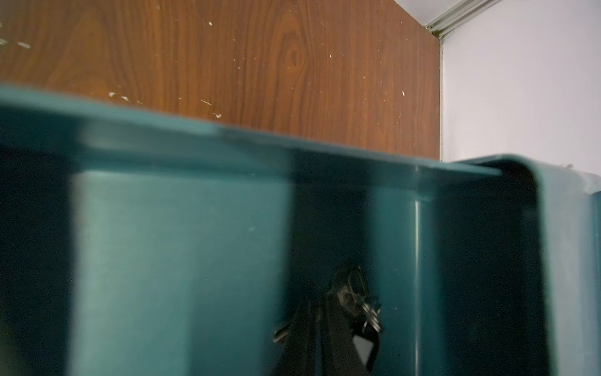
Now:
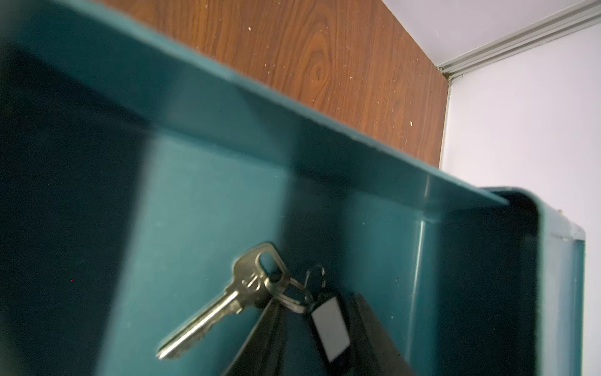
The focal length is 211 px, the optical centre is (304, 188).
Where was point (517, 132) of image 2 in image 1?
[519, 82]
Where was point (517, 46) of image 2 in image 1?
out of view
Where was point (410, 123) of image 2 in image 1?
[403, 93]
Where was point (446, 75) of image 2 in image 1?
[436, 34]
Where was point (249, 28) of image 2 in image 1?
[210, 23]
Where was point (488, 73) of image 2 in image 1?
[480, 23]
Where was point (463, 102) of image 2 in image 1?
[456, 61]
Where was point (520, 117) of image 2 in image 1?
[520, 66]
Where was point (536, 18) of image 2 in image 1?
out of view
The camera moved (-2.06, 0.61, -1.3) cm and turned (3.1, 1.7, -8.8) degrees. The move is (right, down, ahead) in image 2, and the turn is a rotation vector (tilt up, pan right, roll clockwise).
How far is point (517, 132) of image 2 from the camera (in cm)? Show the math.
In image 1: (519, 82)
Lens distortion: small, but non-square pixels can throw off triangulation
Estimated depth ≈ 42.2 cm
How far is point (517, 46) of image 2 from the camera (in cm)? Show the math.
In image 1: out of view, so can't triangulate
Estimated depth ≈ 44.8 cm
